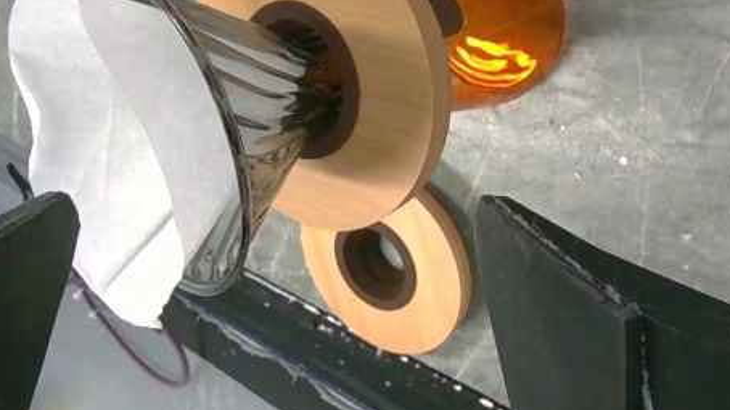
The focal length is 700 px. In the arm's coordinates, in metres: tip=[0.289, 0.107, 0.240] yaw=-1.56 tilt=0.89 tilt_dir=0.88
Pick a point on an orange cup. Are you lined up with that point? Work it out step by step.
Orange cup: pixel (494, 28)
Going straight down, the gripper lands at: (650, 33)
Offset right in the image ~ -0.046 m
Offset up in the image ~ 0.003 m
Image right, in the arm's axes = (cos(yaw), sin(yaw)) = (cos(-1.56), sin(-1.56)) = (0.011, -1.000)
Image up, in the arm's axes = (-sin(yaw), cos(yaw)) = (1.000, 0.011)
Move = offset right * image right + offset up * image up = -0.046 * (0.011, -1.000) + 0.003 * (1.000, 0.011) = (0.002, 0.046) m
Goal = tip + move = (0.289, 0.107) + (0.002, 0.046) = (0.291, 0.153) m
Distance to move = sqrt(0.002**2 + 0.046**2) = 0.046 m
Lined up (within 0.02 m)? 0.046 >= 0.02, so no
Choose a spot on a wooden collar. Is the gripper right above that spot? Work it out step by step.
Wooden collar: pixel (364, 60)
Going straight down, the gripper lands at: (650, 33)
Offset right in the image ~ -0.046 m
Offset up in the image ~ 0.006 m (measured parallel to the ground, though from here the point appears below the landing spot)
Image right, in the arm's axes = (cos(yaw), sin(yaw)) = (cos(-1.56), sin(-1.56)) = (0.011, -1.000)
Image up, in the arm's axes = (-sin(yaw), cos(yaw)) = (1.000, 0.011)
Move = offset right * image right + offset up * image up = -0.046 * (0.011, -1.000) + 0.006 * (1.000, 0.011) = (0.005, 0.046) m
Goal = tip + move = (0.289, 0.107) + (0.005, 0.046) = (0.294, 0.153) m
Distance to move = sqrt(0.005**2 + 0.046**2) = 0.046 m
Lined up (within 0.02 m)? 0.046 >= 0.02, so no
